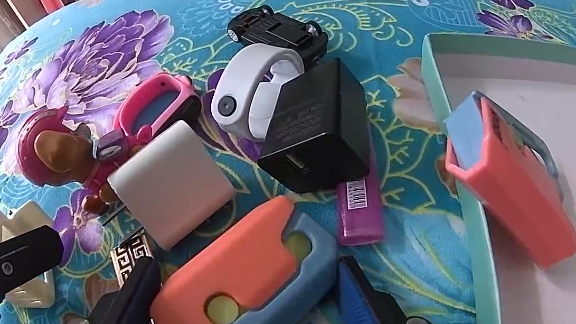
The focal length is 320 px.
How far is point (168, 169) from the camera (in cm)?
12.9
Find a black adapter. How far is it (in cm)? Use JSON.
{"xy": [317, 138], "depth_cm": 11.8}
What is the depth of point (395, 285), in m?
0.112
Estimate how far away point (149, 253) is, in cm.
13.4
